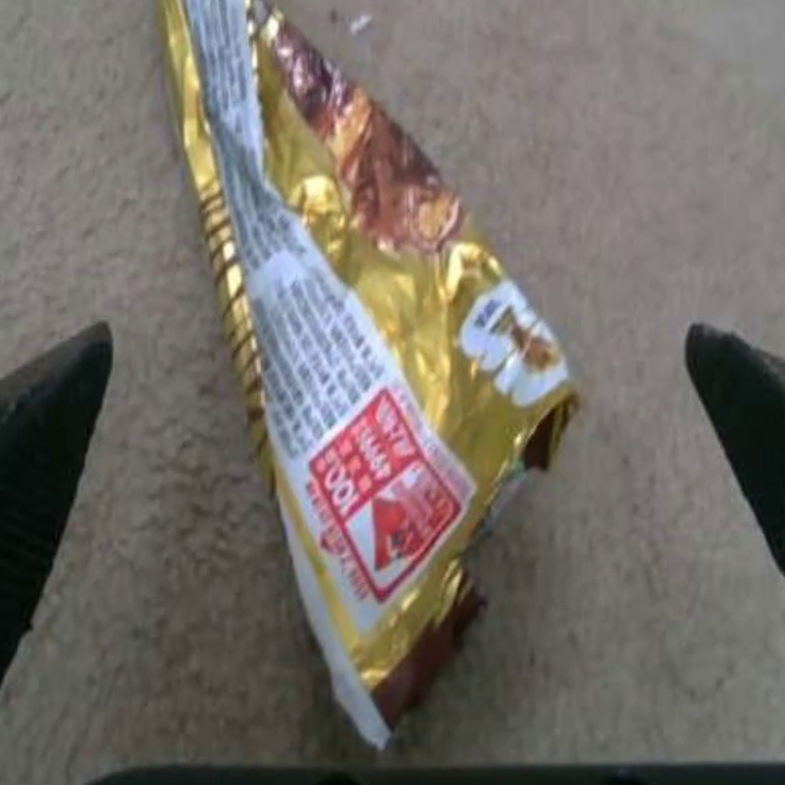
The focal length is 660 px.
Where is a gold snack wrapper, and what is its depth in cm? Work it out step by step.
Pixel: (342, 289)
Edges: (223, 314), (481, 236)
Size in the image = √((481 - 223)² + (314 - 236)²) = 270 px
Physical size ≈ 6.7 cm
Distance = focal length × physical size / size in the image = 660 × 6.7 / 270 = 16.4 cm
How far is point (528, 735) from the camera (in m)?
0.149
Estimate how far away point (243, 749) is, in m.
0.139
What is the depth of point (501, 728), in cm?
14.9
